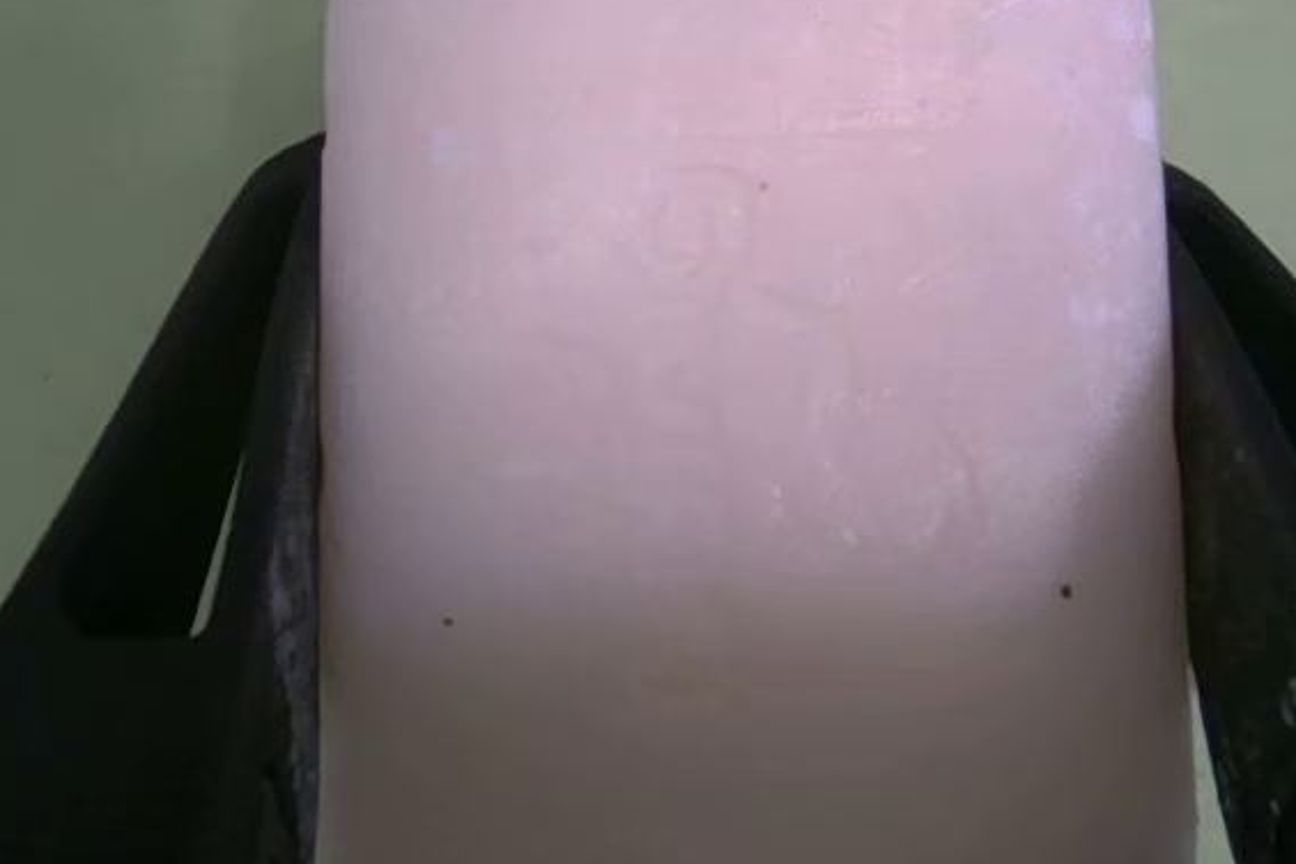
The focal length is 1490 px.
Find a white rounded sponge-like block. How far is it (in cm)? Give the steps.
Location: (752, 628)
Endpoints: (322, 433), (1170, 433)
Apparent size = 1170 − 322 = 848 px
Actual size ≈ 6.0 cm
Distance = focal length × actual size ÷ apparent size = 1490 × 6.0 ÷ 848 = 10.5 cm
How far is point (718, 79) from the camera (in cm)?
10.5
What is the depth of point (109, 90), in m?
0.13
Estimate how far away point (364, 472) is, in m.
0.10
